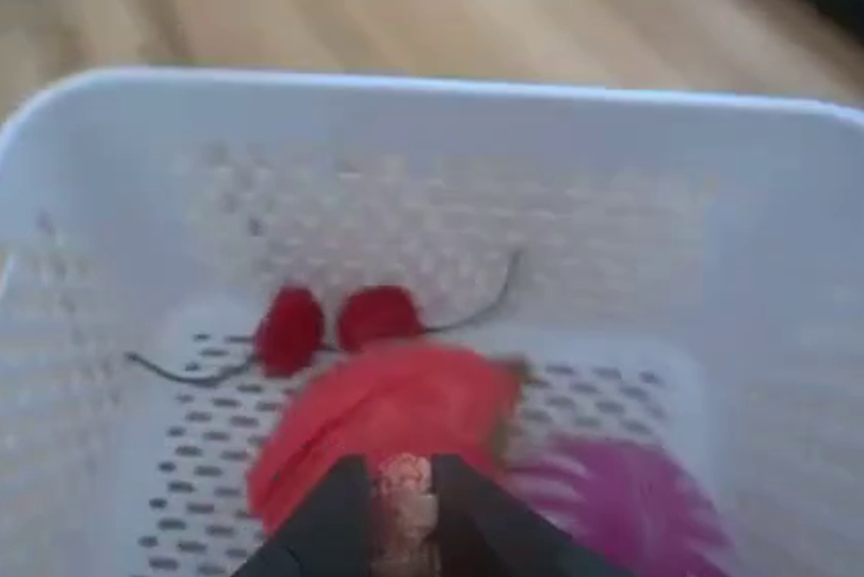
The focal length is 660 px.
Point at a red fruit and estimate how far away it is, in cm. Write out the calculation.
Position in the image: (292, 329)
Edges: (269, 373), (311, 296)
Apparent span = sqrt((311 - 269)^2 + (373 - 296)^2) = 88 px
True span: about 2.7 cm
Depth = focal length * true span / apparent span = 660 * 2.7 / 88 = 20.3 cm
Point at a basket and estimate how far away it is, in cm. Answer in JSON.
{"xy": [744, 317], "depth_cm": 17.1}
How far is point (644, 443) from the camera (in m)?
0.187
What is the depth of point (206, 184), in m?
0.177
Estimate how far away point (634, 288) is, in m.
0.183
